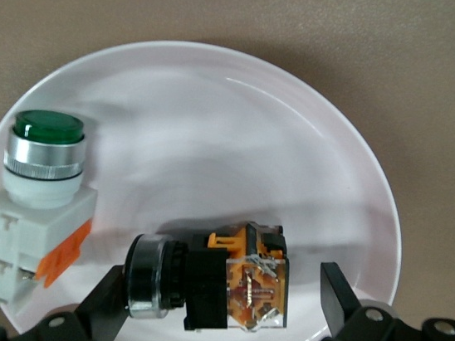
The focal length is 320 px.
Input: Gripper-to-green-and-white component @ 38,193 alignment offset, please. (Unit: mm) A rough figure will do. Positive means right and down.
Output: (-69, -48)
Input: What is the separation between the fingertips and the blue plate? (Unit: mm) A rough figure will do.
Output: Not visible
